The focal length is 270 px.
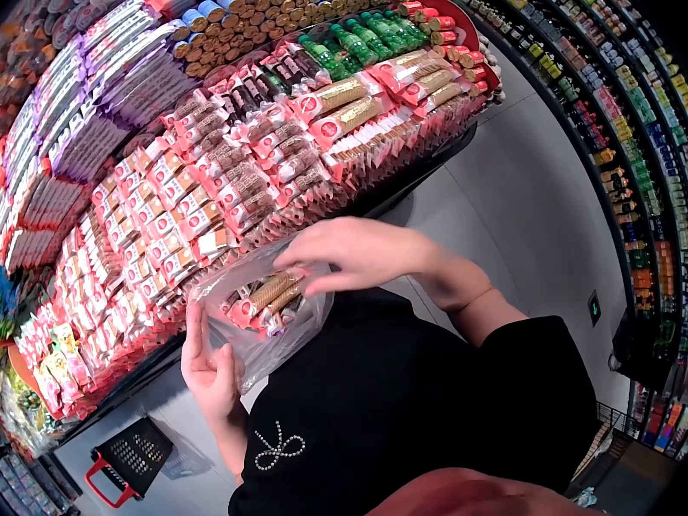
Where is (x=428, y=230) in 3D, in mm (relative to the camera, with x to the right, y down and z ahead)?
(437, -143, 1314)

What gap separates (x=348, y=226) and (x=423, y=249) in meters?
0.073

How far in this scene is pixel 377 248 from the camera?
22.5cm

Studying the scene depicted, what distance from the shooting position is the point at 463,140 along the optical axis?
0.698 metres

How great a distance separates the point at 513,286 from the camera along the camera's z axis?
1405mm

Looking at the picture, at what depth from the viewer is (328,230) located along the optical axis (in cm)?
23.1

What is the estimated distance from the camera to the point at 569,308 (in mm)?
1348

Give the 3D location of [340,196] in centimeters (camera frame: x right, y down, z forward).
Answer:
(-0.5, -10.1, 42.9)

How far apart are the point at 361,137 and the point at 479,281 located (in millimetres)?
269

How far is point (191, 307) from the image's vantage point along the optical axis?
0.227 meters

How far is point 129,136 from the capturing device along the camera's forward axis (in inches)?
11.01

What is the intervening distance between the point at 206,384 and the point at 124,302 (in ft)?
0.758

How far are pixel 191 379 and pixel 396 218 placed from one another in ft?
4.309

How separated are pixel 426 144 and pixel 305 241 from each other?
0.379 m

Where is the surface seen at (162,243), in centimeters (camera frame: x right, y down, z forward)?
(-24.7, -2.1, 29.9)

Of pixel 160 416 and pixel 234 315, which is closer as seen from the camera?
pixel 234 315

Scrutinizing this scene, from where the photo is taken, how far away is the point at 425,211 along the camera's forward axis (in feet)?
4.458

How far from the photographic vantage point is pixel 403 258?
23.2 cm

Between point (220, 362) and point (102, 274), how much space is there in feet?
0.922
